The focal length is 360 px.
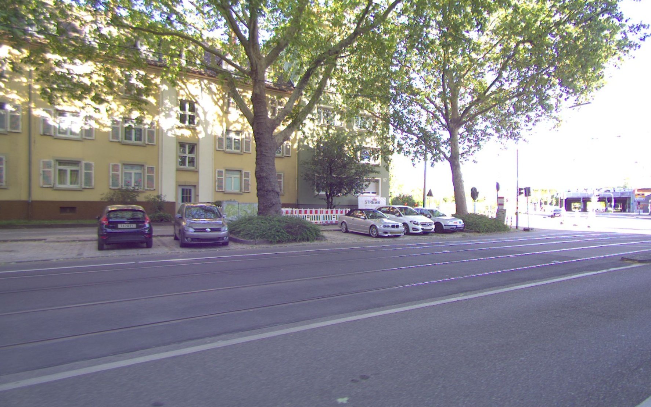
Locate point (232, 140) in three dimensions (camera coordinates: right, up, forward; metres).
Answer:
(-7.15, 4.64, 27.83)

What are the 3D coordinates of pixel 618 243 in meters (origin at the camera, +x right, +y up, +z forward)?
(11.52, -1.49, 14.00)

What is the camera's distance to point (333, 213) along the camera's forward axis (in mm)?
24938

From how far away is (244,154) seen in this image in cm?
2806

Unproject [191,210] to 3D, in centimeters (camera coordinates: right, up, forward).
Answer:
(-550, -27, 1500)

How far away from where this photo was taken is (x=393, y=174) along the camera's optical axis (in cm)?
7237

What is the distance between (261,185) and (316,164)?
407 inches

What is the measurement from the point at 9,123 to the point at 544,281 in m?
26.7

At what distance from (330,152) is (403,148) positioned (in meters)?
5.26

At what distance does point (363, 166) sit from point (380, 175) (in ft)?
18.4

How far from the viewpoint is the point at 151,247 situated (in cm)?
1284

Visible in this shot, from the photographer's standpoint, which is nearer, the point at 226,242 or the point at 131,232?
the point at 131,232

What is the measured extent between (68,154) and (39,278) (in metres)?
18.6

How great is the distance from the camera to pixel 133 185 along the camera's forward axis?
24.3 metres

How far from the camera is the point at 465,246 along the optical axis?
12.7m

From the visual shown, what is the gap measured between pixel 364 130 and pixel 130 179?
55.3ft

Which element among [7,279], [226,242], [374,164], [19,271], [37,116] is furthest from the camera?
[374,164]

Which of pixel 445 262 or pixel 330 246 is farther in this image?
pixel 330 246

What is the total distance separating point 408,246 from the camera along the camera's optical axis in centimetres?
1259

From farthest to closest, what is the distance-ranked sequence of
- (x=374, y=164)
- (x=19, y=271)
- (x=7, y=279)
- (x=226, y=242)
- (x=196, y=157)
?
(x=374, y=164), (x=196, y=157), (x=226, y=242), (x=19, y=271), (x=7, y=279)

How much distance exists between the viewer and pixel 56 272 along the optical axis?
25.3ft

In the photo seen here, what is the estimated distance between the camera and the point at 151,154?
2469 cm
